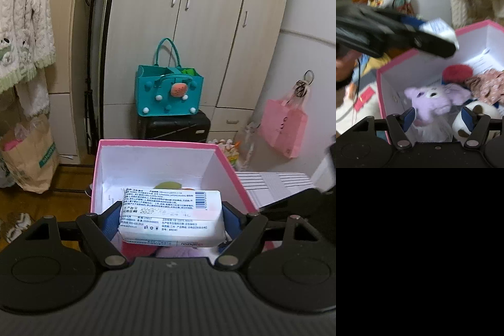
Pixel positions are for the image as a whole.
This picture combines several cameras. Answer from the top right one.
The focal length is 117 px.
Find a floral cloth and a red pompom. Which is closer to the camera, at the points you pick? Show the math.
Floral cloth: at (489, 87), depth ≈ 17.7 cm
Red pompom: at (457, 73), depth ≈ 23.1 cm
Comparison: 17.7 < 23.1
Closer: floral cloth
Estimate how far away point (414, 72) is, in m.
0.26
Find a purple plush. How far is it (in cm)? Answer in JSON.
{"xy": [430, 100], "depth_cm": 14.4}
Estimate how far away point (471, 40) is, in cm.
26.8
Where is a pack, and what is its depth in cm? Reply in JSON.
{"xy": [439, 29], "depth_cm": 12.8}
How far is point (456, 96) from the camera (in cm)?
15.2
